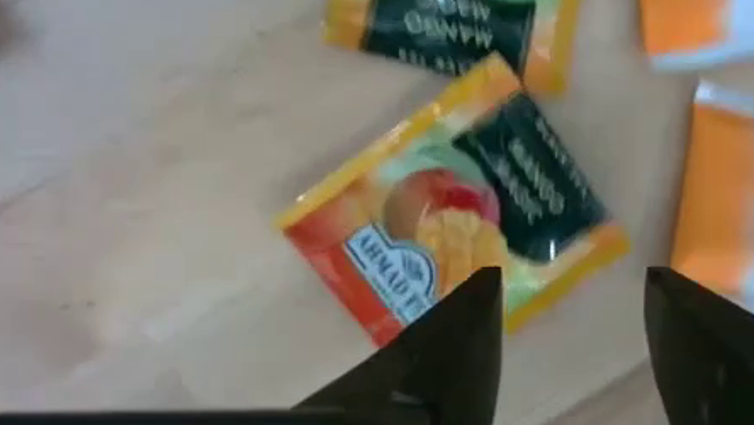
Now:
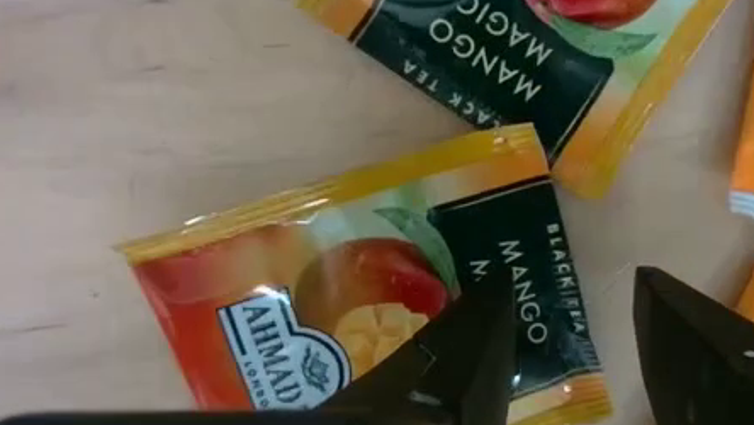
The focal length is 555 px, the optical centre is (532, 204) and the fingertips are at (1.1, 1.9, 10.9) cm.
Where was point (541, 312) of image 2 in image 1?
[554, 190]
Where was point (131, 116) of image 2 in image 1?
[250, 141]
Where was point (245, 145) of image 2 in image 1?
[322, 137]
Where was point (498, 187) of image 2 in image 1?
[490, 109]
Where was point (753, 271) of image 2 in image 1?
[692, 110]
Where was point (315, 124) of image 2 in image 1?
[359, 110]
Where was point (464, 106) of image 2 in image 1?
[447, 65]
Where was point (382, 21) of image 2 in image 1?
[376, 29]
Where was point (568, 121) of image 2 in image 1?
[519, 50]
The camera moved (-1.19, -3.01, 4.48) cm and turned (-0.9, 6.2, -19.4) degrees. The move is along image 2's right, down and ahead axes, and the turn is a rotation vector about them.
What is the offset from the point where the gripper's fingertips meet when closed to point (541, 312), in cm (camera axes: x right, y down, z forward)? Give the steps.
Same point in image 1: (554, 190)
Lens distortion: small
With the camera's turn undone = (554, 190) rotated by (0.9, -6.2, 19.4) degrees = (500, 179)
Shift in y = 179 - 312 = -133 px
Pixels from centre = 179 - 204 = -25 px
Depth = (focal length × move down - pixels from centre × move ahead) / shift = (555 × (-3.01) - (-25) × 4.48) / (-133) = (-1670.55 - (-112)) / (-133) = -1558.55 / (-133) = 11.7 cm
Right of the camera = (x - centre x) × depth / focal length = (541 - 532) × 11.7 / 555 = 0.2 cm
Down from the camera = (y - centre y) × depth / focal length = (312 - 204) × 11.7 / 555 = 2.3 cm
Offset = (right, down, depth) - fingertips = (0.2, 2.3, 11.7) - (1.1, 1.9, 10.9) = (-0.9, 0.4, 0.8) cm
Between the fingers? maybe
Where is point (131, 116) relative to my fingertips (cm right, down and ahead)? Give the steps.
Same point in image 1: (250, 141)
Lens distortion: small
With the camera's turn undone = (250, 141) rotated by (0.9, -6.2, 19.4) degrees = (212, 22)
Shift in y = 22 - 116 = -94 px
Pixels from centre = 22 - 204 = -182 px
Depth = (focal length × move down - pixels from centre × move ahead) / shift = (555 × (-3.01) - (-182) × 4.48) / (-94) = (-1670.55 - (-815.36)) / (-94) = -855.19 / (-94) = 9.1 cm
Right of the camera = (x - centre x) × depth / focal length = (131 - 532) × 9.1 / 555 = -6.6 cm
Down from the camera = (y - centre y) × depth / focal length = (116 - 204) × 9.1 / 555 = -1.4 cm
Offset = (right, down, depth) - fingertips = (-6.6, -1.4, 9.1) - (1.1, 1.9, 10.9) = (-7.7, -3.3, -1.8) cm
Between the fingers? no
